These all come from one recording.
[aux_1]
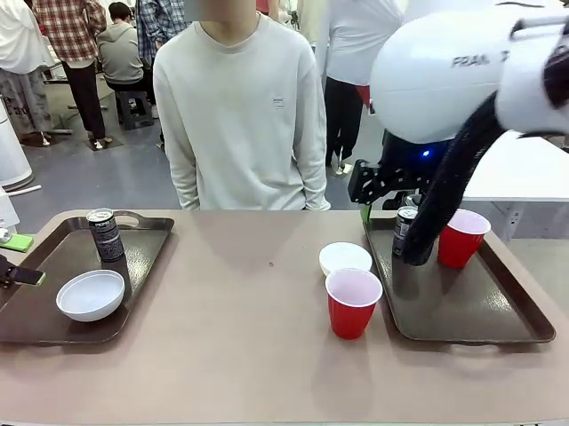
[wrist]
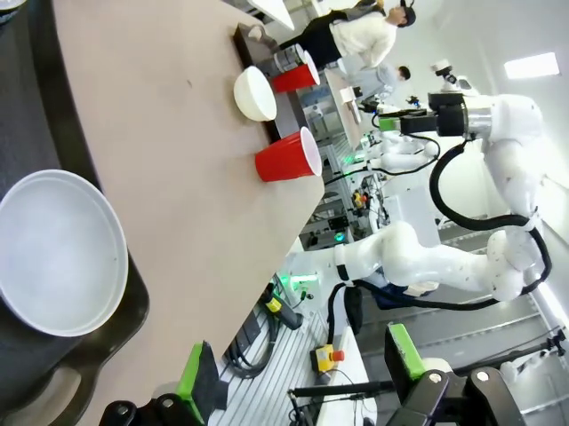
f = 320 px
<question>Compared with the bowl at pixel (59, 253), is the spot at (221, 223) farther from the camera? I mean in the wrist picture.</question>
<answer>yes</answer>
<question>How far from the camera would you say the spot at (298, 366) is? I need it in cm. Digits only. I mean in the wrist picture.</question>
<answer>84.0</answer>
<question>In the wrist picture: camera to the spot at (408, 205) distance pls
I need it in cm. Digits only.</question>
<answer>226.6</answer>
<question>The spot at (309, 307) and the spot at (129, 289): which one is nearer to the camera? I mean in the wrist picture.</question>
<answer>spot at (129, 289)</answer>
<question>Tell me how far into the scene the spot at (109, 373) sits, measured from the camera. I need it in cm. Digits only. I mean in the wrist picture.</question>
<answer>24.5</answer>
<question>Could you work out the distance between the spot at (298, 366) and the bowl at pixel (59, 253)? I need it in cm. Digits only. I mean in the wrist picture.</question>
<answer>77.4</answer>
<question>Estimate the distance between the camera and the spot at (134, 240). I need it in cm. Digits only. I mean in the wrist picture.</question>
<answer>31.3</answer>
